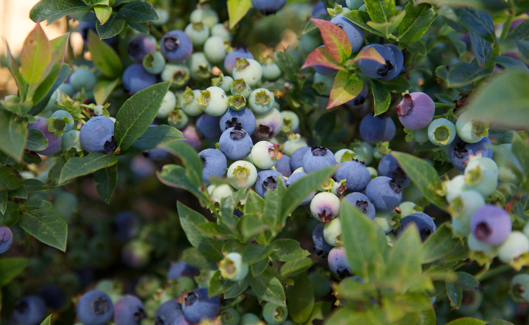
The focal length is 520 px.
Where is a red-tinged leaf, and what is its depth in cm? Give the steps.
Position in the image: (35, 55)
Edge pixels: (29, 84), (40, 25)
Apparent size = sqrt((40 - 29)^2 + (84 - 25)^2) = 60 px
Physical size ≈ 2.4 cm
Depth = focal length * physical size / apparent size = 520 * 2.4 / 60 = 20.8 cm
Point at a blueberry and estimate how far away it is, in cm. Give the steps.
Position in the image: (420, 223)
Edge pixels: (400, 222), (436, 227)
Apparent size = sqrt((436 - 400)^2 + (227 - 222)^2) = 36 px
Physical size ≈ 1.6 cm
Depth = focal length * physical size / apparent size = 520 * 1.6 / 36 = 23.1 cm
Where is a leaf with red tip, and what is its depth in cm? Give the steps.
Position in the image: (334, 39)
Edge pixels: (318, 18), (347, 58)
Apparent size = sqrt((347 - 318)^2 + (58 - 18)^2) = 49 px
Physical size ≈ 2.2 cm
Depth = focal length * physical size / apparent size = 520 * 2.2 / 49 = 23.3 cm
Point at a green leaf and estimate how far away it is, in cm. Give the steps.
Position in the image: (357, 241)
Edge pixels: (347, 202), (375, 277)
Apparent size = sqrt((375 - 347)^2 + (277 - 202)^2) = 80 px
Physical size ≈ 2.9 cm
Depth = focal length * physical size / apparent size = 520 * 2.9 / 80 = 18.9 cm
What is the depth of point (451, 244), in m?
0.20
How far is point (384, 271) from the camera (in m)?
0.18
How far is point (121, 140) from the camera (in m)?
0.23
